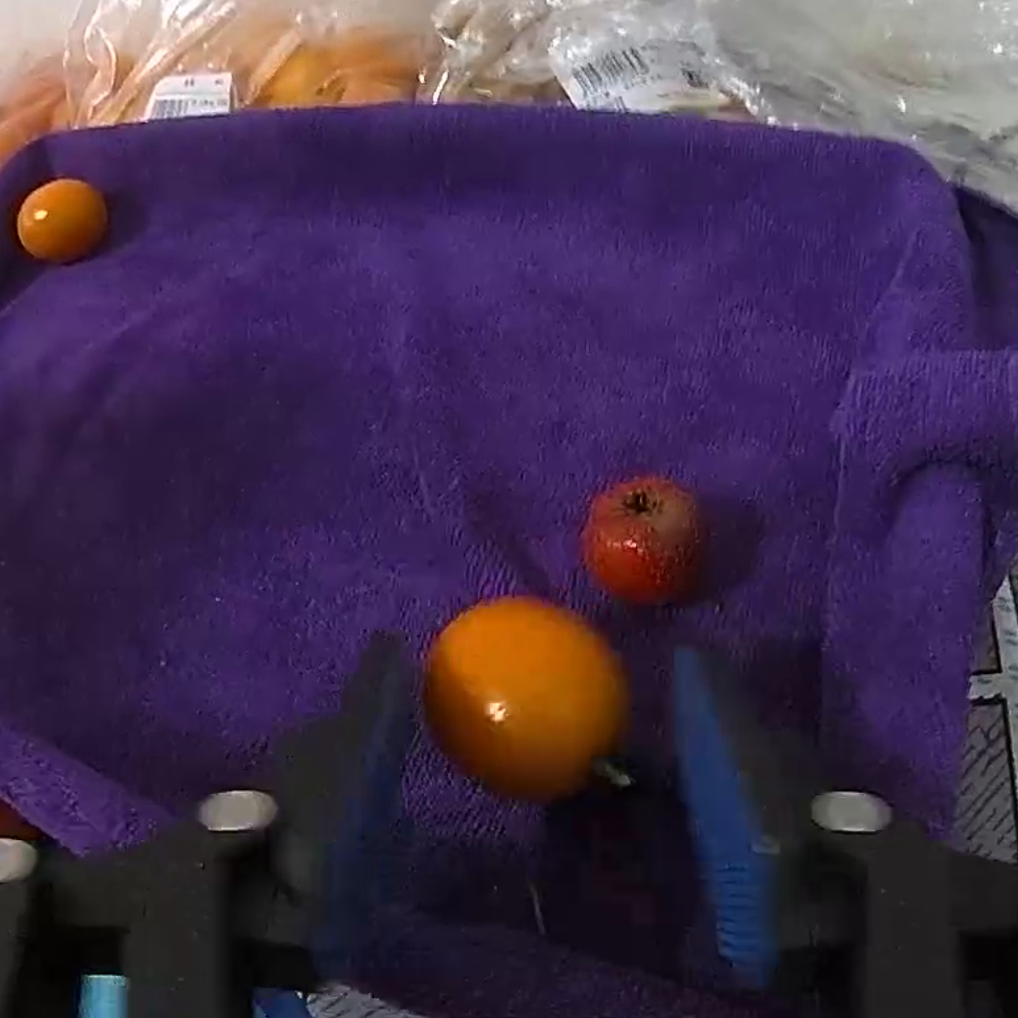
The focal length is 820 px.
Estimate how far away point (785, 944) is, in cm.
6.1
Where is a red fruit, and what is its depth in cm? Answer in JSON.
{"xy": [640, 544], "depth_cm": 13.9}
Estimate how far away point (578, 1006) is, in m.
0.080
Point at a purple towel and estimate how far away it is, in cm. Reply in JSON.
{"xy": [347, 372], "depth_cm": 20.1}
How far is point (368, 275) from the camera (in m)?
0.226
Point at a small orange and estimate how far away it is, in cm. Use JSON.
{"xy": [523, 686], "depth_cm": 11.3}
